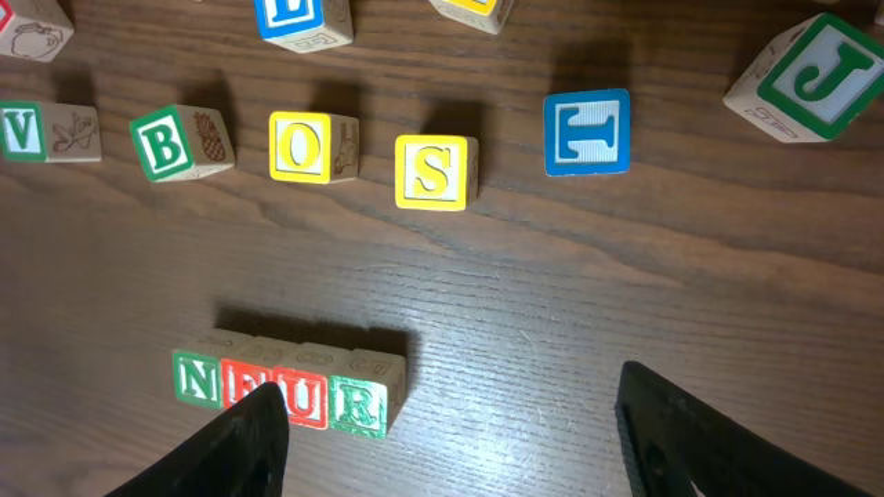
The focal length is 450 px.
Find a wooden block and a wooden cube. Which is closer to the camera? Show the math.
Wooden block: pixel (437, 159), depth ≈ 18.1 cm
Wooden cube: pixel (35, 25), depth ≈ 22.8 cm
Comparison: 18.1 < 22.8
Closer to the camera: wooden block
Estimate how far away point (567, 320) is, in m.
0.212
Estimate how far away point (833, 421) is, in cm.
19.2
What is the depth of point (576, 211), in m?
0.201
